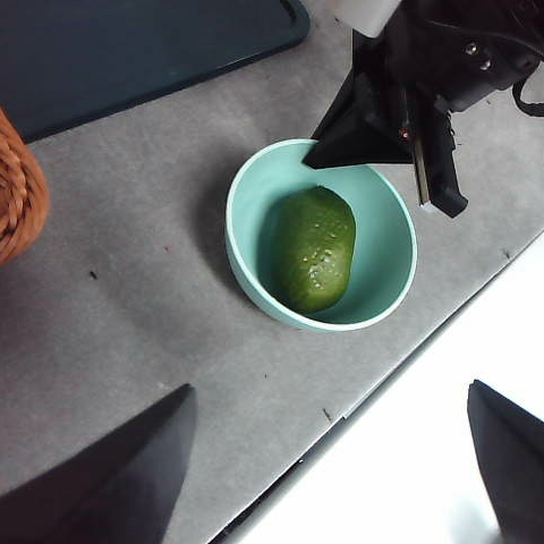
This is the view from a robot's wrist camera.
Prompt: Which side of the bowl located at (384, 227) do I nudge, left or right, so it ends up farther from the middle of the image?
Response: Left.

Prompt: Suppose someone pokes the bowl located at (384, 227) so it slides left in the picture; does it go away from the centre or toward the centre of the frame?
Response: Toward the centre.

